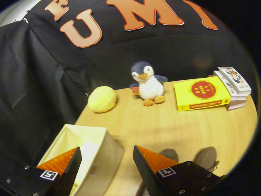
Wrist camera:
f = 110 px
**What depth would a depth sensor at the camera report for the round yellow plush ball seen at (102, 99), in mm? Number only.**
515

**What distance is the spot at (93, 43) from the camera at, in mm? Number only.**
592

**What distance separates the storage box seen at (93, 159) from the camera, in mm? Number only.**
189

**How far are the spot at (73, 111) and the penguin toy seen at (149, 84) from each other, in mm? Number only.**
743

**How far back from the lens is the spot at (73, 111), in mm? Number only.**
862

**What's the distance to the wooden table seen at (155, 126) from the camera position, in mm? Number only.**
413

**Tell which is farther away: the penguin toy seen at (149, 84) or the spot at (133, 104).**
spot at (133, 104)

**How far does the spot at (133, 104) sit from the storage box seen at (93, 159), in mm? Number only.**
399

